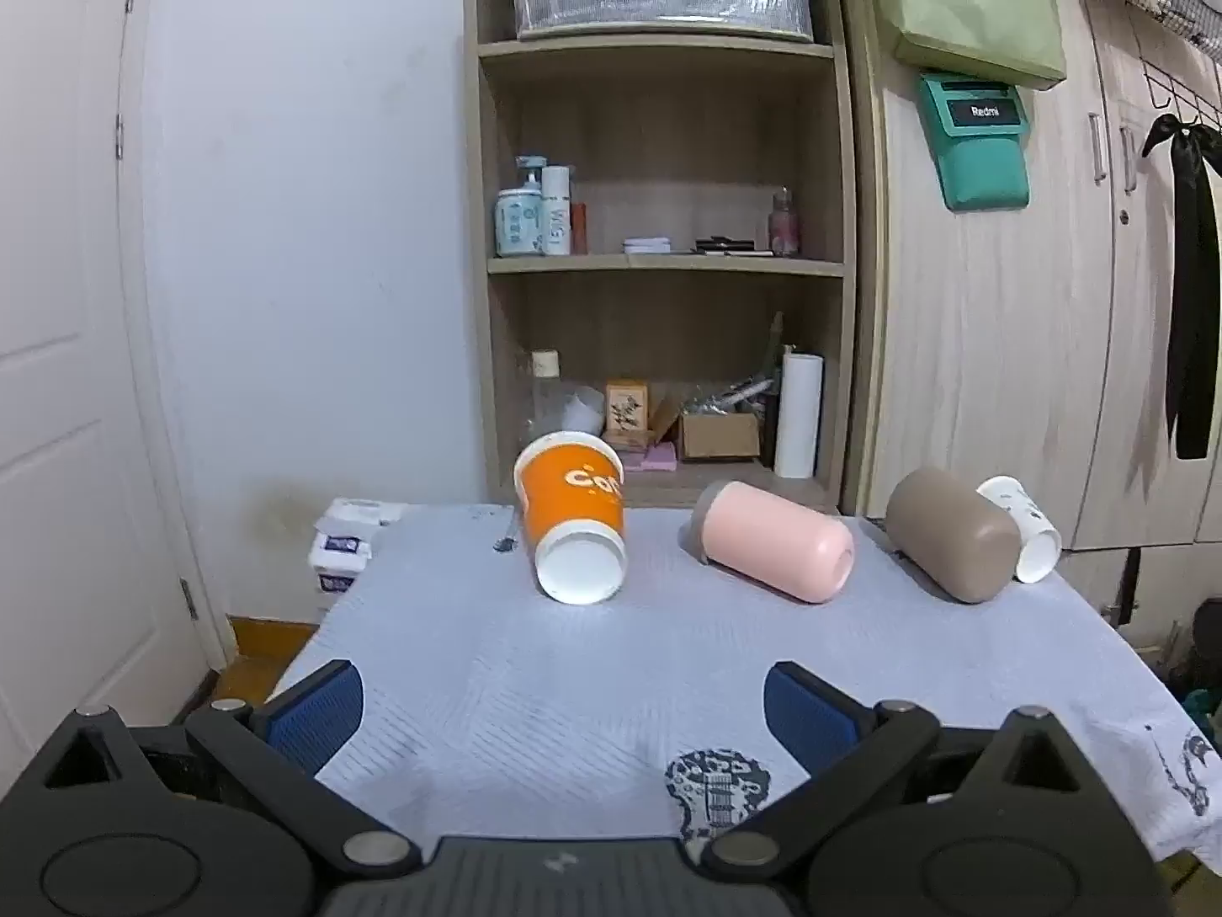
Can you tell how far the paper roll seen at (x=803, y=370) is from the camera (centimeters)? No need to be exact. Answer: 81 centimeters
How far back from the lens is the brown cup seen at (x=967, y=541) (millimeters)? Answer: 372 millimeters
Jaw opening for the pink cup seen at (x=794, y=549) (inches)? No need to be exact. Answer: 2 inches
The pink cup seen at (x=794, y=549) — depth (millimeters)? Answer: 399 millimeters
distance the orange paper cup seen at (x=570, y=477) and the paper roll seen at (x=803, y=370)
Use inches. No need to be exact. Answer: 20 inches
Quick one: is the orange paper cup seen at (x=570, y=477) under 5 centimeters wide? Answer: no
